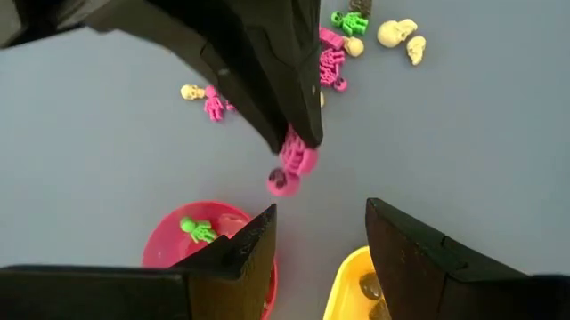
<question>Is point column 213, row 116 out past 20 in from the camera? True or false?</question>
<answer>False</answer>
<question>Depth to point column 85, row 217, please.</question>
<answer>~30.4 cm</answer>
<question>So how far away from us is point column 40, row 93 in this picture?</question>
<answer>~33.2 cm</answer>
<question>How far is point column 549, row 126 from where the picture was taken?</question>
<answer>~24.0 cm</answer>
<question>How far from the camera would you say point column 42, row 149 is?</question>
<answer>~32.3 cm</answer>
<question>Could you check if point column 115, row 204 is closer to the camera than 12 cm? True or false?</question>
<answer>False</answer>
